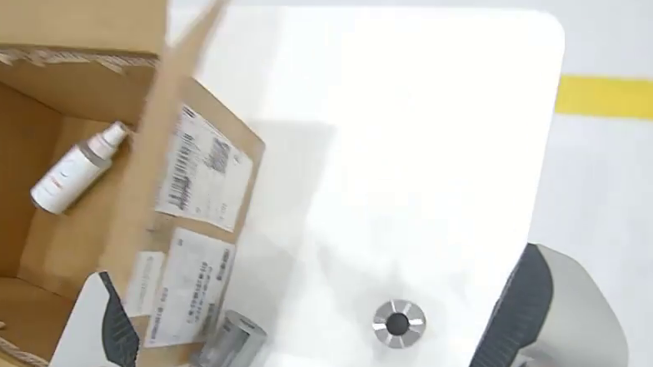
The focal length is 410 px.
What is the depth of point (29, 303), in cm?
42.7
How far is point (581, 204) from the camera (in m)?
0.80
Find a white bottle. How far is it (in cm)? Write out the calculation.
Position in the image: (87, 160)
Edge pixels: (39, 207), (123, 124)
Size in the image = √((123 − 39)² + (207 − 124)²) = 118 px
True size ≈ 13.4 cm
Depth = focal length × true size ÷ size in the image = 410 × 13.4 ÷ 118 = 46.6 cm
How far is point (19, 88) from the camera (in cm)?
44.0
